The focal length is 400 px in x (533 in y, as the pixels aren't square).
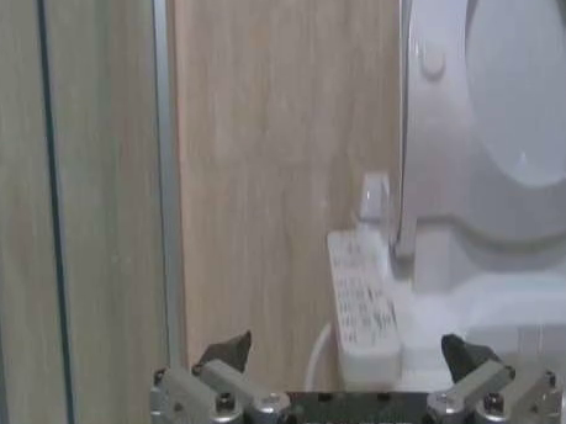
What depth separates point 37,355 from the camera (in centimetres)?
50.4

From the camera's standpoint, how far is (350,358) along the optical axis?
15.67 inches

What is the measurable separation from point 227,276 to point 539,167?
0.64 m

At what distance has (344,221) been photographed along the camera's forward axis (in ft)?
2.92

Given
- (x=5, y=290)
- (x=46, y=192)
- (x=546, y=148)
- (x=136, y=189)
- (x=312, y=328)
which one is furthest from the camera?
(x=312, y=328)

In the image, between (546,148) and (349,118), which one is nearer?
(546,148)

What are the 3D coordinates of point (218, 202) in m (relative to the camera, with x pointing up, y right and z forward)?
(0.015, -0.140, 0.902)

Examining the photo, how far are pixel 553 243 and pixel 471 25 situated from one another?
0.903 feet

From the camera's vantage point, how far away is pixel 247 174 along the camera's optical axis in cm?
89.4

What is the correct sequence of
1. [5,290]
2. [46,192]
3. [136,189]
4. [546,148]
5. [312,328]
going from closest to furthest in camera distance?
[5,290], [46,192], [546,148], [136,189], [312,328]

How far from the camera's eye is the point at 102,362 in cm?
68.6

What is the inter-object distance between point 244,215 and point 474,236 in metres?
0.50

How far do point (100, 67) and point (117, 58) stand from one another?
0.242 ft

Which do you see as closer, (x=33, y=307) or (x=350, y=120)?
(x=33, y=307)

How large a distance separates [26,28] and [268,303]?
56.9cm

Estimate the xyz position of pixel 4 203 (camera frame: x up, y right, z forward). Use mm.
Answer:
(6, -298, 467)

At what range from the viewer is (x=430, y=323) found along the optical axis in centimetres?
52.7

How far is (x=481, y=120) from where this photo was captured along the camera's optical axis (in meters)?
0.58

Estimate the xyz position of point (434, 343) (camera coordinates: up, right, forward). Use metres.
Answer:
(-0.131, 0.200, 0.507)

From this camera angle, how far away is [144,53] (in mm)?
829

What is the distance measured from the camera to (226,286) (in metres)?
0.91

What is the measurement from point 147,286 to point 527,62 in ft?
2.52

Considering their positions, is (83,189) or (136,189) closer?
(83,189)
